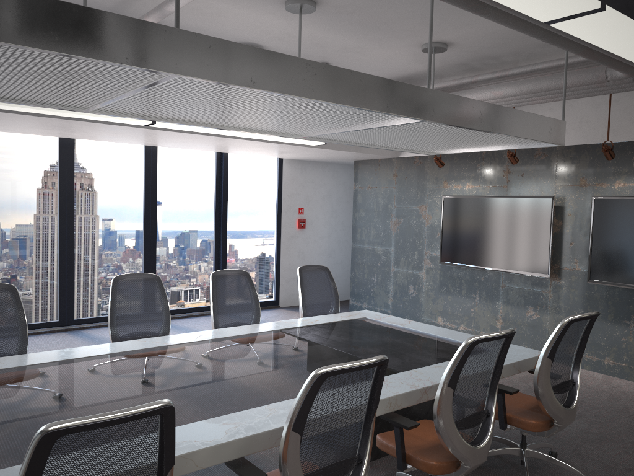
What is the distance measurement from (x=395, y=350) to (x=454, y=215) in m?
3.92

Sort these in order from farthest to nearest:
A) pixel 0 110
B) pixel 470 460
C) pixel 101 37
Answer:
1. pixel 0 110
2. pixel 470 460
3. pixel 101 37

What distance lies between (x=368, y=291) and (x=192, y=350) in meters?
5.47

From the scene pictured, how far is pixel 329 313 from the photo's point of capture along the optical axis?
5493mm

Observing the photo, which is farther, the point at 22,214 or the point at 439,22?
the point at 22,214

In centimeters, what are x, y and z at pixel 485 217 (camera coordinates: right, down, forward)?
(216, -27, 707)

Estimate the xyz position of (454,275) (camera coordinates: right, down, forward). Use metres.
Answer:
(1.91, 0.52, 7.61)

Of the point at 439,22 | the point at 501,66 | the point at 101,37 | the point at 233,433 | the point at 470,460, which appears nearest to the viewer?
the point at 101,37

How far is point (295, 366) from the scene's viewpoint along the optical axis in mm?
3455

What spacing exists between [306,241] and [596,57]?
21.4 feet

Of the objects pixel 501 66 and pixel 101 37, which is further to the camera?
pixel 501 66

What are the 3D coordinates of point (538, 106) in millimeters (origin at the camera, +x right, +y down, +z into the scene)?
(2672, -1576, 6609)

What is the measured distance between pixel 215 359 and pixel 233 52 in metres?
1.96

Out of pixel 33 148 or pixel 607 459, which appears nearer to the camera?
pixel 607 459

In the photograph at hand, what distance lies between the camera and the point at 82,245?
24.5ft

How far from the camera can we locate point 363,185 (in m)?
9.02

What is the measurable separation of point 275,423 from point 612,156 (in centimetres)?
453

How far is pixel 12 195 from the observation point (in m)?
6.91

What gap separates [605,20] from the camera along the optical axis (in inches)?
77.4

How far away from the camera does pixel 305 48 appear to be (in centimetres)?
556

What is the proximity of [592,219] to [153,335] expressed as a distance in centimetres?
471

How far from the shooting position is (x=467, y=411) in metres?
2.93

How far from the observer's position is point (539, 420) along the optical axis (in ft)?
11.3
